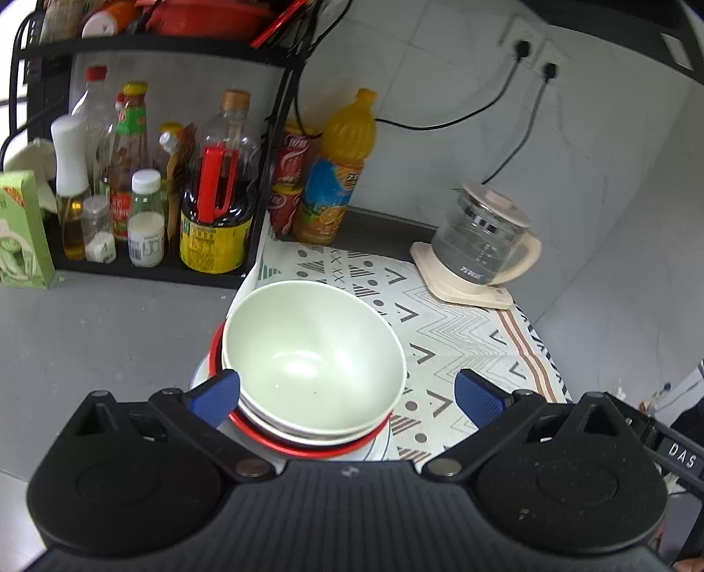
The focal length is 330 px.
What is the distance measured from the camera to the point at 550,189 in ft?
2.268

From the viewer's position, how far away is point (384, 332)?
294 mm

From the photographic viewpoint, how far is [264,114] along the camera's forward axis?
0.443 metres

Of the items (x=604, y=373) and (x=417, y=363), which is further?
(x=604, y=373)

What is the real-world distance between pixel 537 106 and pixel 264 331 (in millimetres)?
678

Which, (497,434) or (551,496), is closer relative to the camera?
(551,496)

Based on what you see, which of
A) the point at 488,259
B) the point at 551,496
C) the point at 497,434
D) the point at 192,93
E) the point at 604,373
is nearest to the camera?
the point at 551,496

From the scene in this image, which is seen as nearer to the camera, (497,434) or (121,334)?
(497,434)

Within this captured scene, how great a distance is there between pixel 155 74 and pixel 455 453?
22.06 inches

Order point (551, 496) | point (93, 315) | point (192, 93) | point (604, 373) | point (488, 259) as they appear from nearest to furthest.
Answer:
point (551, 496), point (93, 315), point (192, 93), point (488, 259), point (604, 373)

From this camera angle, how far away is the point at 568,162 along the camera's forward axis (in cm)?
63.5

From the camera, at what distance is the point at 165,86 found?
1.205 feet

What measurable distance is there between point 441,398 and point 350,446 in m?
0.235

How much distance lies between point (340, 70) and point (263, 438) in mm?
510

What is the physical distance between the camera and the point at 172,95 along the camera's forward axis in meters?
0.382

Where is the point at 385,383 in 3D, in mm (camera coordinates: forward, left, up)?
(268, -32, -77)

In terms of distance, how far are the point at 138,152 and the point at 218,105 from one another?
0.158 m

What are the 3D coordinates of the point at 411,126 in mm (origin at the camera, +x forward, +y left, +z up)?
(527, -114, 301)

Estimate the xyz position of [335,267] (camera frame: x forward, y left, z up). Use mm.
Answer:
(547, 20, 43)

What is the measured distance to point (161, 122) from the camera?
0.403m

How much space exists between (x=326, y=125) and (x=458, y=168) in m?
0.306

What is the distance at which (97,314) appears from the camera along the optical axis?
0.323 m

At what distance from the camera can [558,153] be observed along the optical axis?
614 mm
